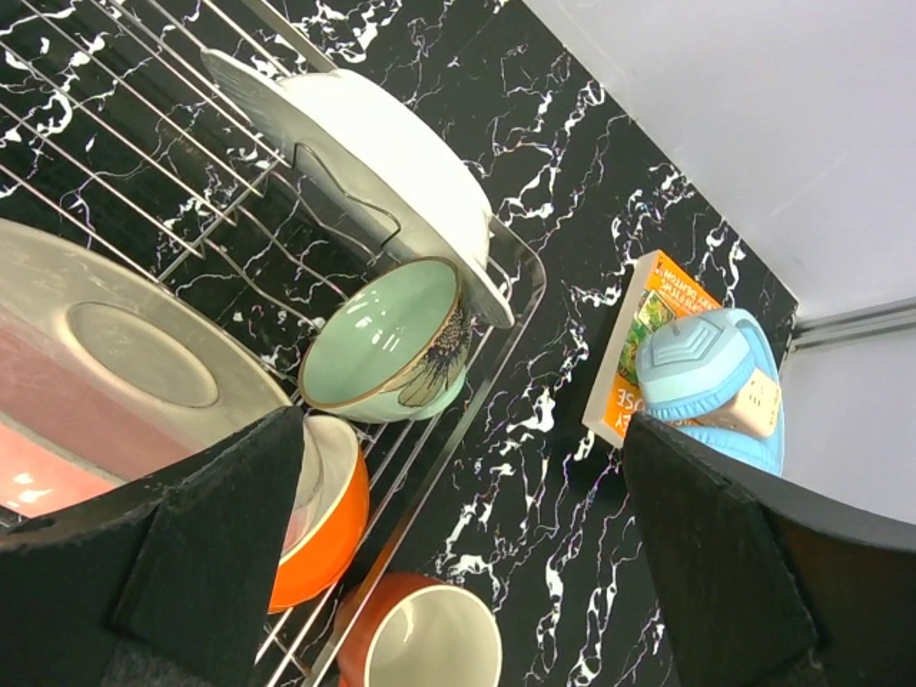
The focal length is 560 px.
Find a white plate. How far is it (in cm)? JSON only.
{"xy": [390, 161], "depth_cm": 24.2}
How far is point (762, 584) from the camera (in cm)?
7.8
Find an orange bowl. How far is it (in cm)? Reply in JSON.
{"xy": [317, 561], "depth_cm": 25.9}
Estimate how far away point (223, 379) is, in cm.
28.7
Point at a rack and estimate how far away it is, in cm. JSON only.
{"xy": [129, 158], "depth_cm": 37.1}
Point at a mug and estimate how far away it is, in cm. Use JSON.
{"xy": [424, 633], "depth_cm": 38.4}
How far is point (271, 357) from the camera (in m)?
0.39
